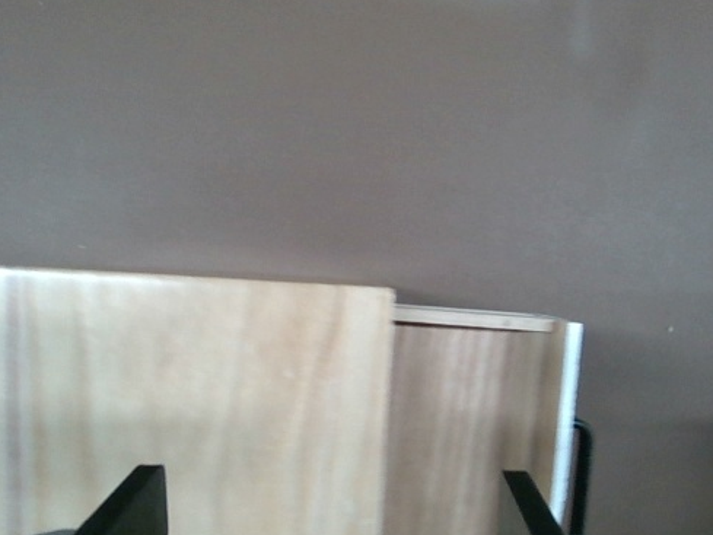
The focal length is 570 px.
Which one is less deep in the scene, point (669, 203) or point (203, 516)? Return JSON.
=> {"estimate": "point (203, 516)"}
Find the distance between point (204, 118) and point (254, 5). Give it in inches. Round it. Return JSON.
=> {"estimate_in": 5}
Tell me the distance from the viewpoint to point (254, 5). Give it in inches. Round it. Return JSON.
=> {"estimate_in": 22}
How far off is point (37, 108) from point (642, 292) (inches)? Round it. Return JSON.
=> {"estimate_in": 25}
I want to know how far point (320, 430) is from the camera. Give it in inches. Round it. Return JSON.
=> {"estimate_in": 14}
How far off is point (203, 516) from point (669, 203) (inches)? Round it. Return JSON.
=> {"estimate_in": 21}
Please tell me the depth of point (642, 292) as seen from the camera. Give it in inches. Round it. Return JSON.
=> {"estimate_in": 22}
